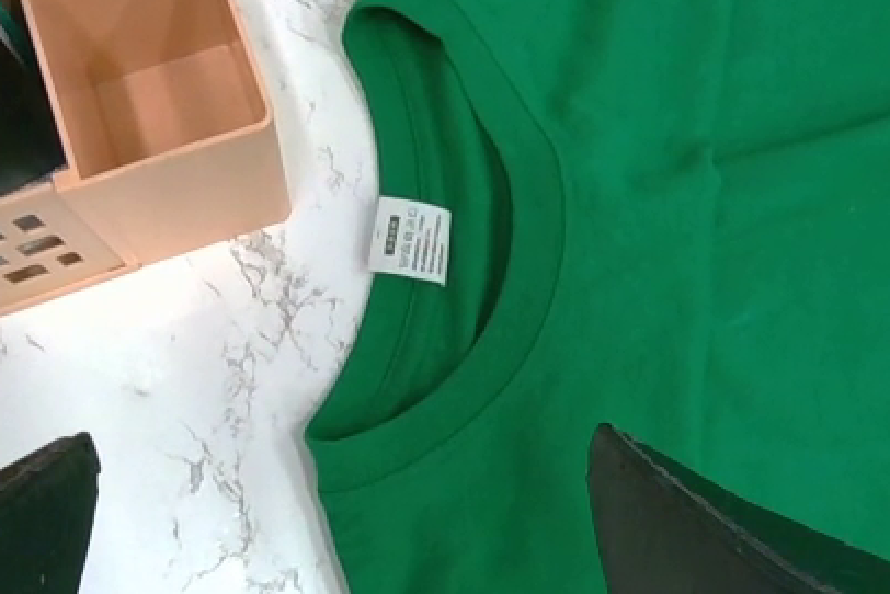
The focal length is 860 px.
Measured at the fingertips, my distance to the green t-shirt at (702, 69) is 28 cm.
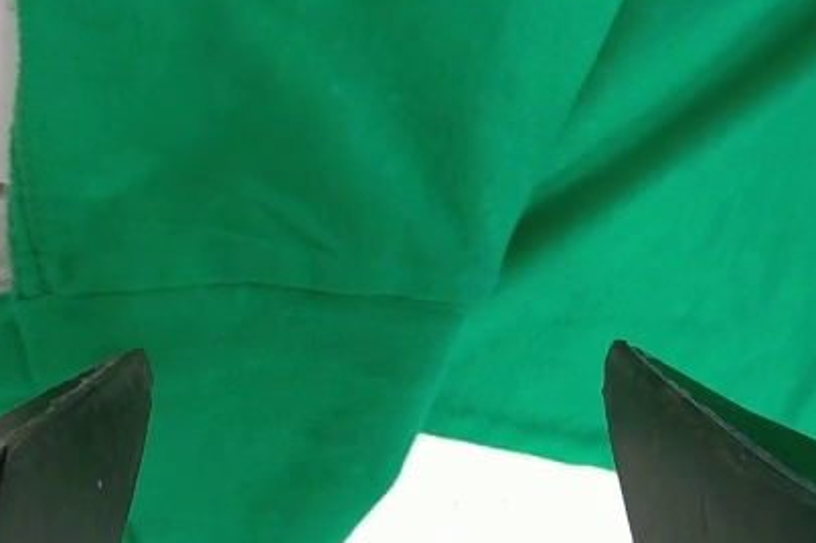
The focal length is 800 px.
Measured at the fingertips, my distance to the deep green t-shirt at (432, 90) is 7 cm.
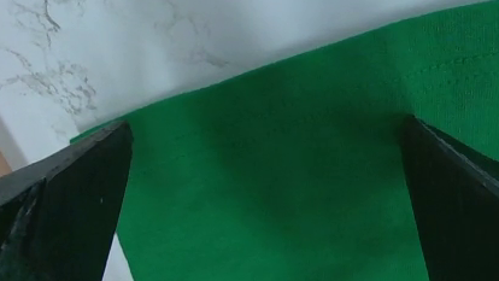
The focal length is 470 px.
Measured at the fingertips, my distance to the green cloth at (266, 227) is 4 cm.
